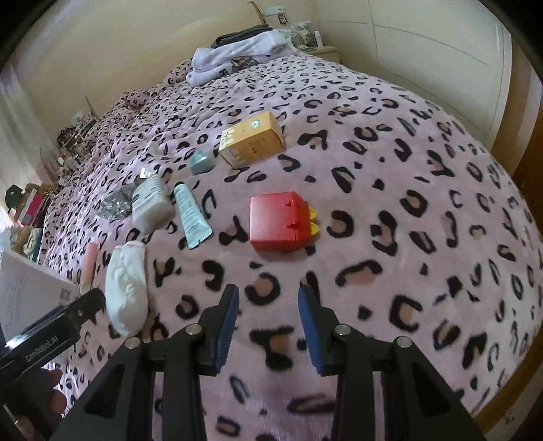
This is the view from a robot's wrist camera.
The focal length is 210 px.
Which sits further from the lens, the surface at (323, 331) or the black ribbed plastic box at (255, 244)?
no black ribbed plastic box in view
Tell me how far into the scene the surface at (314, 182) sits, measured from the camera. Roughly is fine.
approx. 24 centimetres
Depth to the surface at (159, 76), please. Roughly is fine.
approx. 111 centimetres
